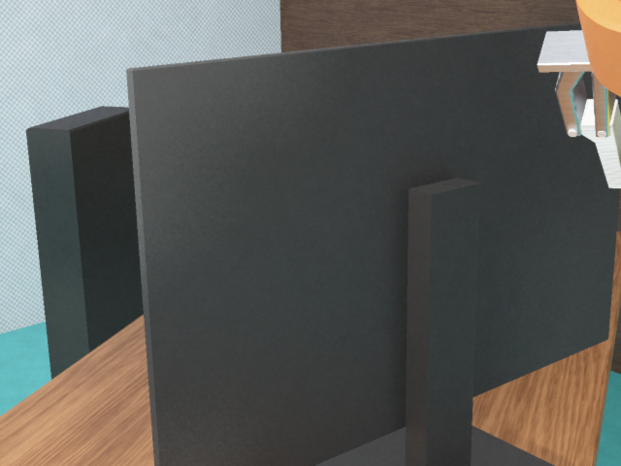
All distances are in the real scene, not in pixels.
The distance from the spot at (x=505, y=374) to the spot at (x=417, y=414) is 13 cm.
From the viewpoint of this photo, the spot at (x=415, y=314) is 78 cm away.
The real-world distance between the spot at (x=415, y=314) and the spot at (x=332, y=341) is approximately 8 cm.
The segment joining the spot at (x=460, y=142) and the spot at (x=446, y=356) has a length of 17 cm.
